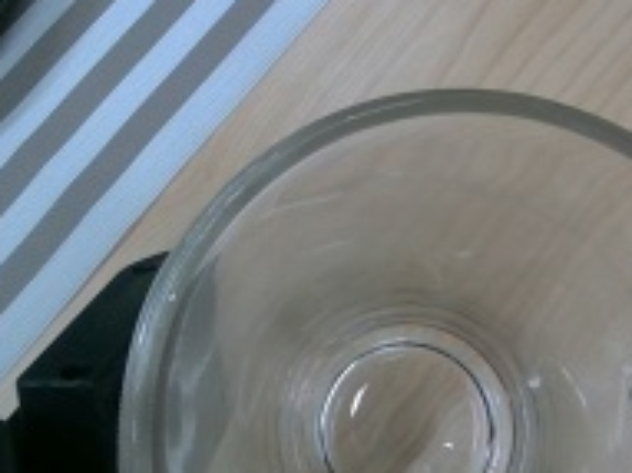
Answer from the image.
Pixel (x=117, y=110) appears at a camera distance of 25 centimetres.
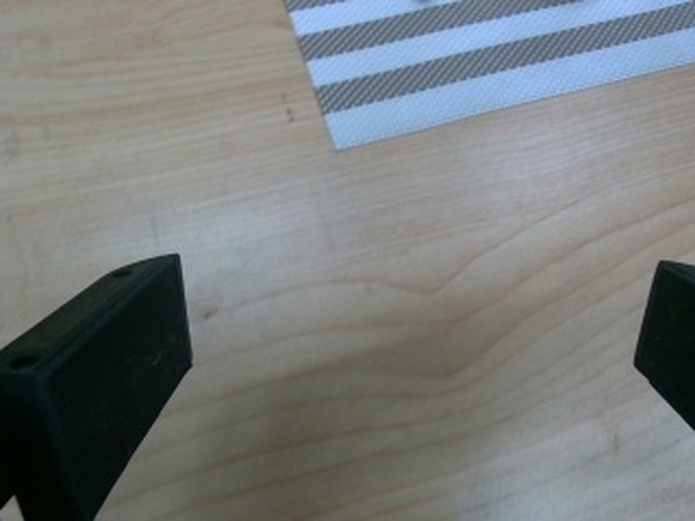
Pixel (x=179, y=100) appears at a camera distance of 16 centimetres.
